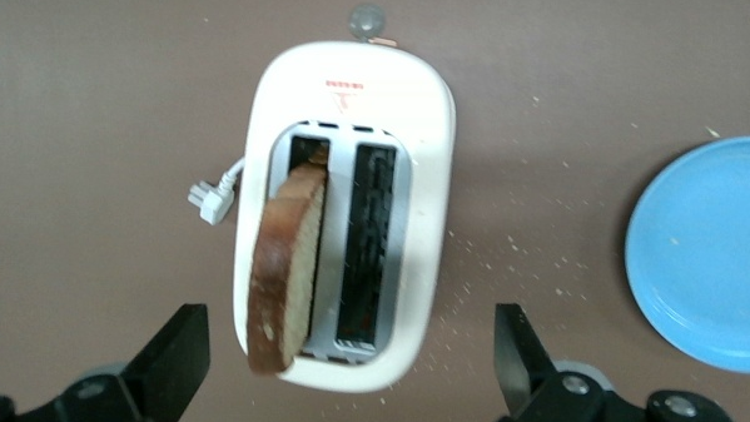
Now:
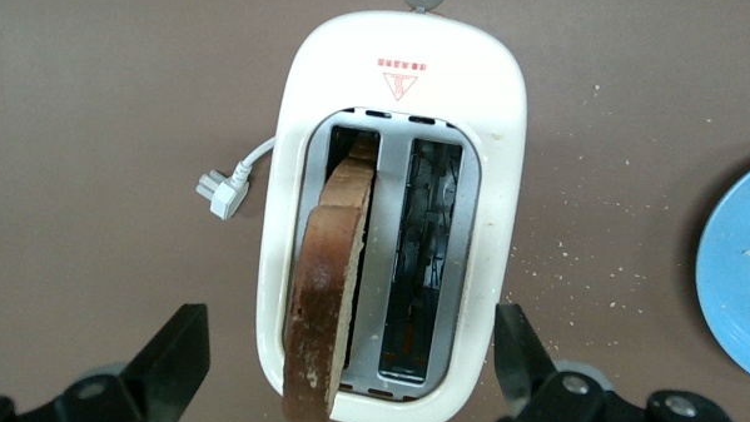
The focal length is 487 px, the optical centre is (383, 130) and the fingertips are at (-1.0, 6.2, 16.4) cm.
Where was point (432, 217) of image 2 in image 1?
[377, 210]
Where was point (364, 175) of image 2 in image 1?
[315, 175]
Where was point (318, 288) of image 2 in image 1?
[272, 260]
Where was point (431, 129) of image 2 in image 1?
[371, 136]
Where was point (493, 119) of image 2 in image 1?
[421, 128]
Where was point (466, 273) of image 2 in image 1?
[403, 254]
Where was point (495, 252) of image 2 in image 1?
[427, 236]
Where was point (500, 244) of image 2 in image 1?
[431, 230]
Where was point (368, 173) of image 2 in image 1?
[319, 173]
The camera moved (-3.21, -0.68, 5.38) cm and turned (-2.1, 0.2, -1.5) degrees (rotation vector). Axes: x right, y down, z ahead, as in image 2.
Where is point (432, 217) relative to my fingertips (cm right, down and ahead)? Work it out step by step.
Same point in image 1: (377, 210)
Lens distortion: small
Without the rotation = (377, 210) rotated by (2.1, -0.2, 1.5) degrees = (373, 192)
Disparity in x = 373 - 432 = -59 px
Pixels from centre = 373 - 383 = -10 px
Depth = (focal length × move right - pixels from centre × move ahead) / disparity = (487 × (-3.21) - (-10) × 5.38) / (-59) = (-1563.27 - (-53.8)) / (-59) = -1509.47 / (-59) = 25.6 cm
Right of the camera = (x - centre x) × depth / focal length = (432 - 383) × 25.6 / 487 = 2.6 cm
Down from the camera = (y - centre y) × depth / focal length = (217 - 130) × 25.6 / 487 = 4.6 cm
Offset = (right, down, depth) - fingertips = (2.6, 4.6, 25.6) - (-1.0, 6.2, 16.4) = (3.6, -1.6, 9.2) cm
Would the fingertips close on that exact spot? no
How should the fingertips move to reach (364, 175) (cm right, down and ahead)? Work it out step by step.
Same point in image 1: (315, 175)
Lens distortion: small
Without the rotation = (315, 175) rotated by (2.1, -0.2, 1.5) degrees = (313, 155)
Disparity in x = 313 - 364 = -51 px
Pixels from centre = 313 - 383 = -70 px
Depth = (focal length × move right - pixels from centre × move ahead) / disparity = (487 × (-3.21) - (-70) × 5.38) / (-51) = (-1563.27 - (-376.6)) / (-51) = -1186.67 / (-51) = 23.3 cm
Right of the camera = (x - centre x) × depth / focal length = (364 - 383) × 23.3 / 487 = -0.9 cm
Down from the camera = (y - centre y) × depth / focal length = (175 - 130) × 23.3 / 487 = 2.2 cm
Offset = (right, down, depth) - fingertips = (-0.9, 2.2, 23.3) - (-1.0, 6.2, 16.4) = (0.1, -4.0, 6.9) cm
Would the fingertips close on that exact spot? no
